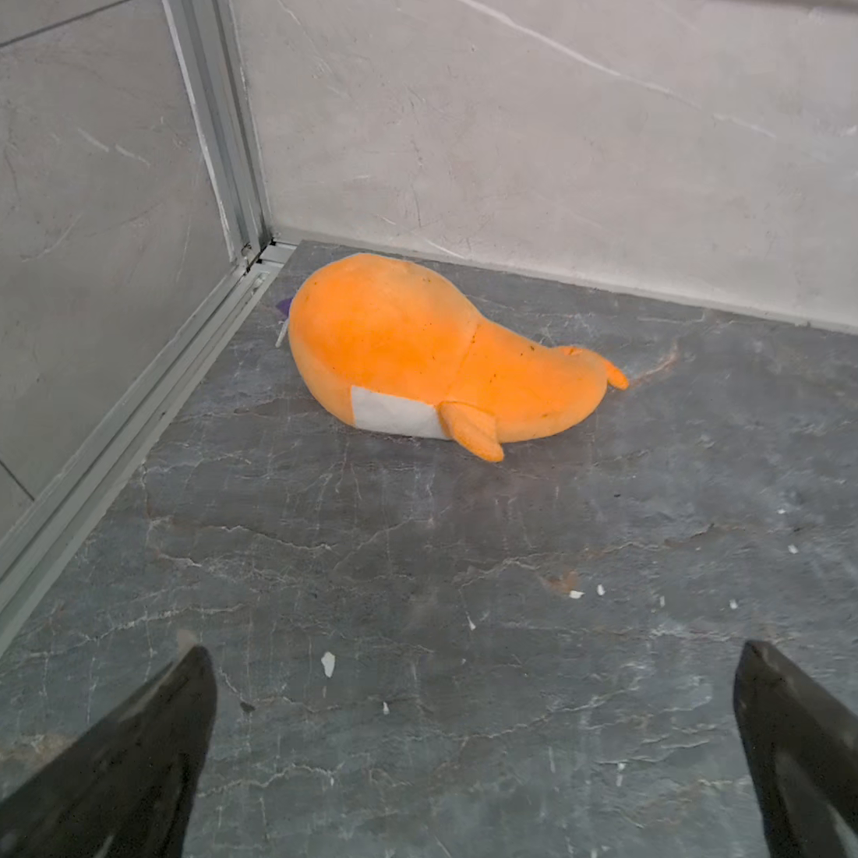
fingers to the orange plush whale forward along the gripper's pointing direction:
8 inches.
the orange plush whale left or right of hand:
Left.
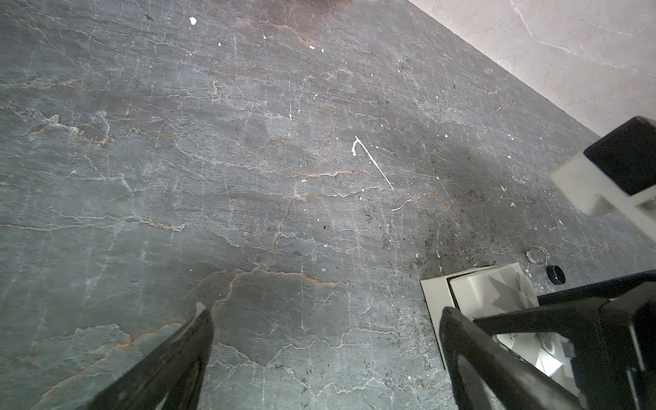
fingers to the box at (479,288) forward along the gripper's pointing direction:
3 inches.
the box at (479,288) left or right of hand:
Right.
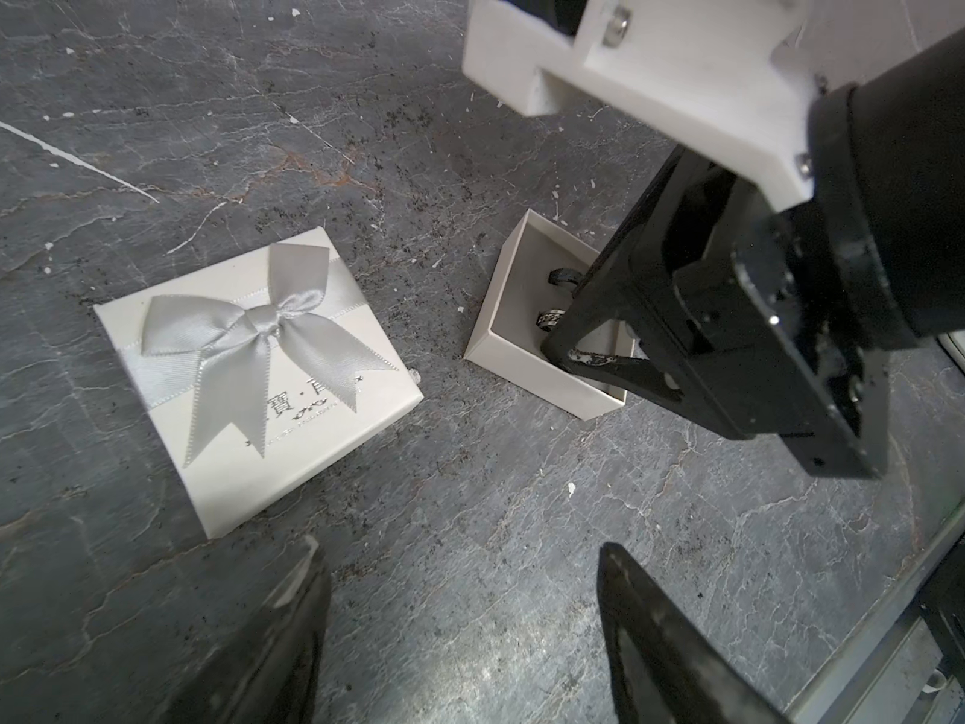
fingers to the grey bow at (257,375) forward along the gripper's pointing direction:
2 inches.
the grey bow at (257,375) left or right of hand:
Left.
